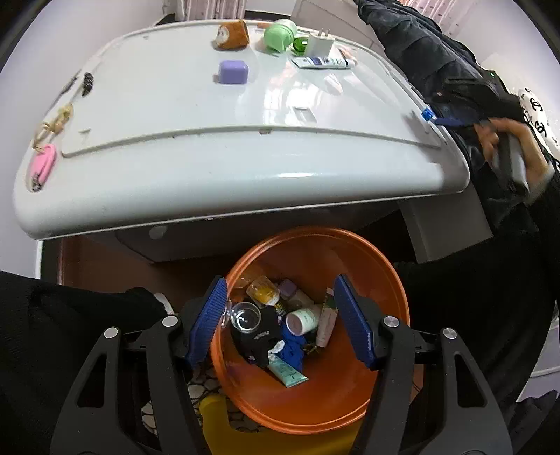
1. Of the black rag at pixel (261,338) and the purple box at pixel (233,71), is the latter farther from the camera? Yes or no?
no
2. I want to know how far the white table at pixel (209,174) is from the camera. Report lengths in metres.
~0.140 metres
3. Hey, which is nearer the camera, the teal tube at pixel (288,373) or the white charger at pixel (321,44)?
the white charger
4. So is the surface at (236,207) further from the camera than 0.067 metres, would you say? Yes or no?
yes
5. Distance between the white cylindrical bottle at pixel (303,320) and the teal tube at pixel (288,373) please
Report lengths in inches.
~3.9 inches
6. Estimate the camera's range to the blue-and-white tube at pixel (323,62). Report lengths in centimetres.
~25.5 centimetres
